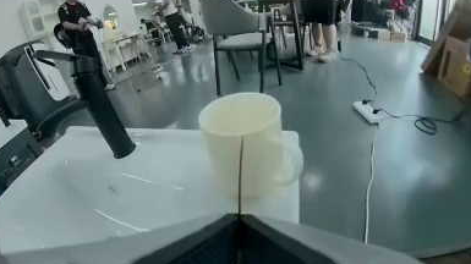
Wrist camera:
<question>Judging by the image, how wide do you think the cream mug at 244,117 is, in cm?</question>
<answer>7.1 centimetres</answer>
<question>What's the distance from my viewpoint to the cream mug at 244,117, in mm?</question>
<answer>209 millimetres</answer>
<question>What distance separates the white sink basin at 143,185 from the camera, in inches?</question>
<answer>10.1 inches</answer>
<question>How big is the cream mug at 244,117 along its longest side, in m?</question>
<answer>0.114 metres</answer>
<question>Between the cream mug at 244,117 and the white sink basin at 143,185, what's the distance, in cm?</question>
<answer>19.1 centimetres</answer>
